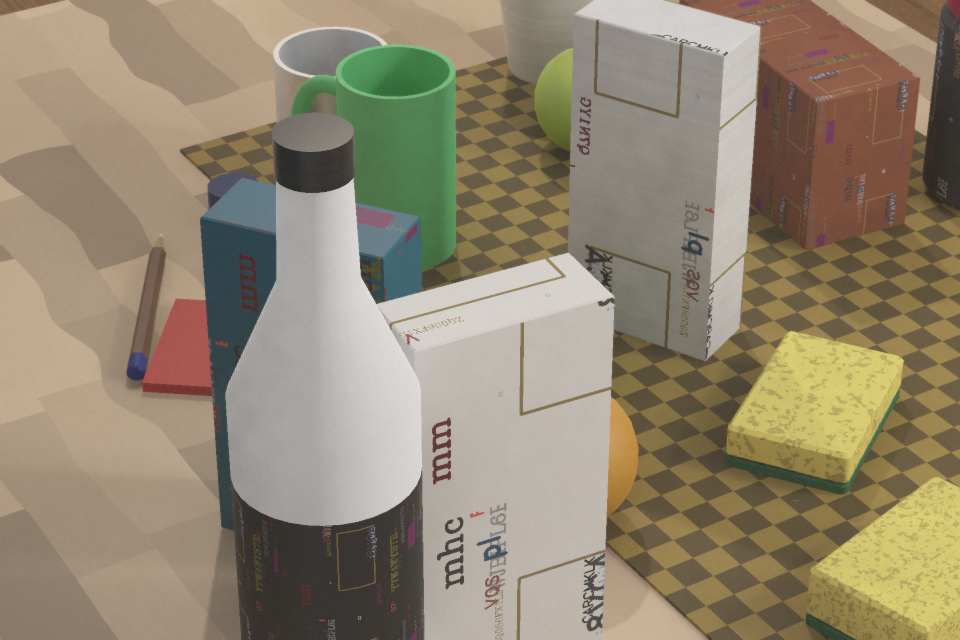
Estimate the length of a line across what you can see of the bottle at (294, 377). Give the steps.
True size ≈ 7.1 cm
Edge pixels: (230, 379), (415, 375)
Size in the image = √((415 - 230)² + (379 - 375)²) = 185 px
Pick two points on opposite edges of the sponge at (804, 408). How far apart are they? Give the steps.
True size ≈ 6.9 cm
Edge pixels: (748, 394), (881, 428)
Size in the image = √((881 - 748)² + (428 - 394)²) = 137 px
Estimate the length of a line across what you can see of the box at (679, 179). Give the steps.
True size ≈ 9.4 cm
Edge pixels: (570, 172), (750, 185)
Size in the image = √((750 - 570)² + (185 - 172)²) = 180 px
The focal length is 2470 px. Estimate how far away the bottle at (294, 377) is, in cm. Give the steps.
Depth = focal length · true size / size in the image = 2470 · 7.1 / 185 = 94.8 cm
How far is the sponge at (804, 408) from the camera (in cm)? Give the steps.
Depth = focal length · true size / size in the image = 2470 · 6.9 / 137 = 124.4 cm
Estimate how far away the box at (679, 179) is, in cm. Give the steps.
Depth = focal length · true size / size in the image = 2470 · 9.4 / 180 = 129.0 cm
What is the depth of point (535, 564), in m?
1.076
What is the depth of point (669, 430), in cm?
125.6
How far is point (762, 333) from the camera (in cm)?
133.3
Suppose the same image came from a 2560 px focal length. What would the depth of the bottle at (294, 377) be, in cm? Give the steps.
Depth = focal length · true size / size in the image = 2560 · 7.1 / 185 = 98.2 cm
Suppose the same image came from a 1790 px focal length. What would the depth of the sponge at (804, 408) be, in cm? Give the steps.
Depth = focal length · true size / size in the image = 1790 · 6.9 / 137 = 90.2 cm
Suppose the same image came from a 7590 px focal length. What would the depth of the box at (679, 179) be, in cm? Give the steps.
Depth = focal length · true size / size in the image = 7590 · 9.4 / 180 = 396.4 cm
